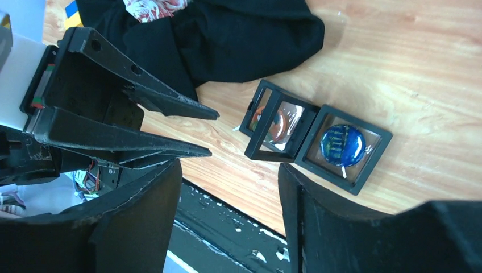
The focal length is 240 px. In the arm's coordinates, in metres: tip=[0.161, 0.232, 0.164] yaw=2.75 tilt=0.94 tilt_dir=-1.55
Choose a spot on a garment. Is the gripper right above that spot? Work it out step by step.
Garment: at (233, 41)
Where the gripper would land: (295, 146)
Gap right in the image ≈ -0.062 m
Gap up in the image ≈ 0.117 m
Image right, in the arm's axes = (cos(yaw), sin(yaw)) = (cos(2.75), sin(2.75)) = (-0.924, 0.382)
Image up, in the arm's axes = (-sin(yaw), cos(yaw)) = (-0.382, -0.924)
Move = gap right × image right + gap up × image up = -0.062 × (-0.924, 0.382) + 0.117 × (-0.382, -0.924) = (0.013, -0.132) m
Target = tip + move = (0.161, 0.232) + (0.013, -0.132) = (0.174, 0.100) m
Distance to move = √(0.013² + (-0.132)²) = 0.133 m
Lined up (within 0.02 m)? 0.133 ≥ 0.02, so no
